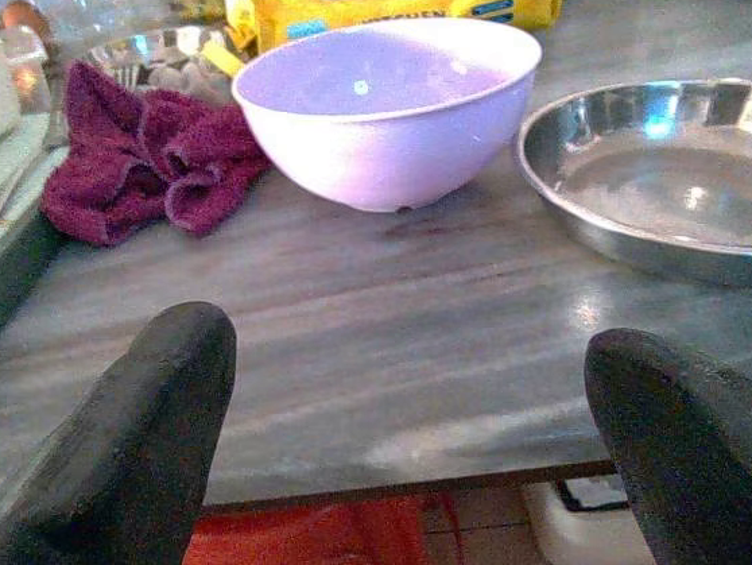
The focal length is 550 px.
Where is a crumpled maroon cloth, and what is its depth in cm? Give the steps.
Pixel: (146, 165)
Edges: (69, 148), (246, 197)
Size in the image = sqrt((246 - 69)^2 + (197 - 148)^2) = 184 px
Physical size ≈ 9.8 cm
Depth = focal length * physical size / size in the image = 550 * 9.8 / 184 = 29.3 cm
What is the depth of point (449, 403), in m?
0.17
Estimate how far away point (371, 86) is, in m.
0.28
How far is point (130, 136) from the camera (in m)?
0.28
